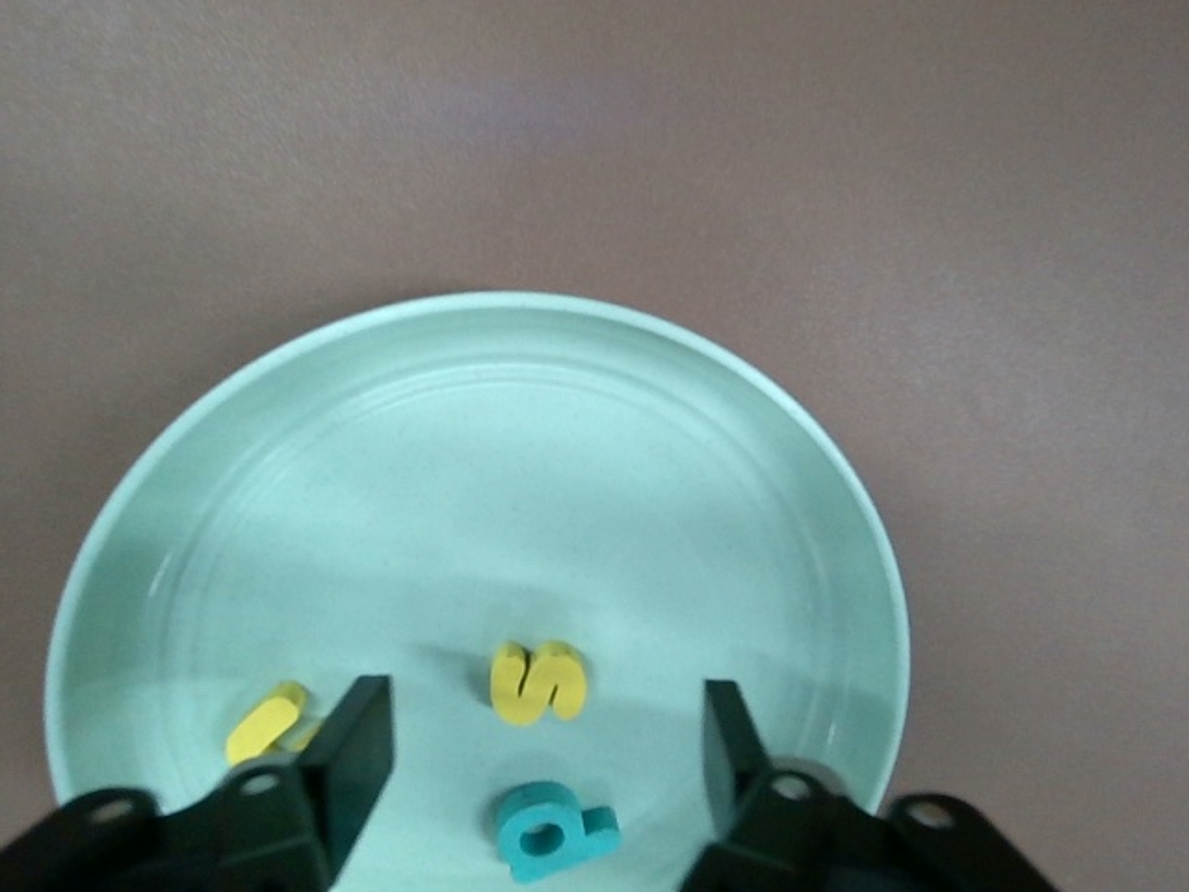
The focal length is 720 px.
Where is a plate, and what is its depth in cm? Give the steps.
Position in the image: (443, 478)
Edge pixels: (65, 591), (901, 591)
Apparent size = 901 − 65 = 836 px
True size ≈ 18.5 cm
Depth = focal length × true size / apparent size = 720 × 18.5 / 836 = 15.9 cm
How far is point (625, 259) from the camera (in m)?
0.178
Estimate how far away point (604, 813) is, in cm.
20.0
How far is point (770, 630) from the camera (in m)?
0.194
